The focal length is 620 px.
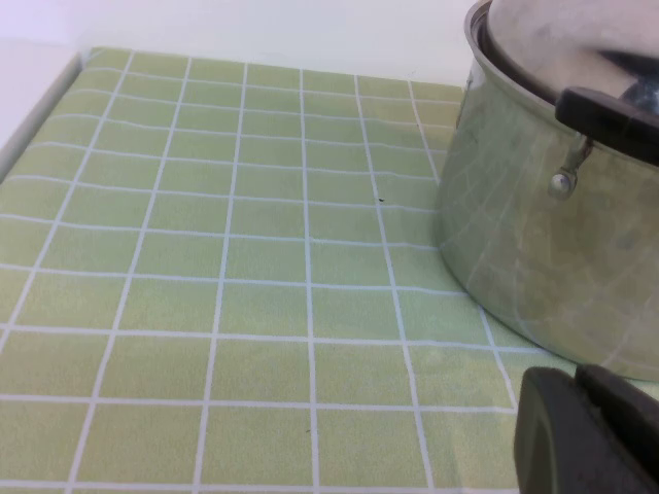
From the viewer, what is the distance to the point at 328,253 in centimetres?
37.8

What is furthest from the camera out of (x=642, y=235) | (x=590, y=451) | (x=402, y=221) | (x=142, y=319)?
(x=402, y=221)

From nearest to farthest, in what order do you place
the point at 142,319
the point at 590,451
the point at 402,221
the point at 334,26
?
the point at 590,451 → the point at 142,319 → the point at 402,221 → the point at 334,26

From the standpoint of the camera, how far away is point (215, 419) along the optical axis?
279 mm

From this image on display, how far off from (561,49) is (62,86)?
38.9cm

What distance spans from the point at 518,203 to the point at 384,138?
21.3 centimetres

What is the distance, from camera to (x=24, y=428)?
265mm

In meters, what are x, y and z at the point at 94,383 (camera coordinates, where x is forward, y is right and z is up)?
(0.287, -0.106, -0.059)

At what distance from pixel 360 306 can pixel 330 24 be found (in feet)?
1.006

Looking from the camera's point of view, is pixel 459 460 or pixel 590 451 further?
pixel 459 460

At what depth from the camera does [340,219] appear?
406 millimetres

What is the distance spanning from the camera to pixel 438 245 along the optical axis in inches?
15.50

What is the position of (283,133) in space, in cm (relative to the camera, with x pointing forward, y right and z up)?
(48.3, -3.3, 9.5)

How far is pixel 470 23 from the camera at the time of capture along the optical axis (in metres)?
0.335

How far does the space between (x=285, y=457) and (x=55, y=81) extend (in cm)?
37.5

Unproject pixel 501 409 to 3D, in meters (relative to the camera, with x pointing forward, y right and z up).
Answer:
(0.302, 0.085, -0.074)

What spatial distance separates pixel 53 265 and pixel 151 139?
0.145 m

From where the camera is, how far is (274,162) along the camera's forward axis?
451 millimetres

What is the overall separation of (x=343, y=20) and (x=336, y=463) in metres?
0.404

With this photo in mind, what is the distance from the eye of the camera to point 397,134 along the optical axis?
50.3cm

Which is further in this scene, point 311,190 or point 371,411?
point 311,190

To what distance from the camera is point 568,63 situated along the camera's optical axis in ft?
0.897

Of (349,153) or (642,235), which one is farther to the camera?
(349,153)
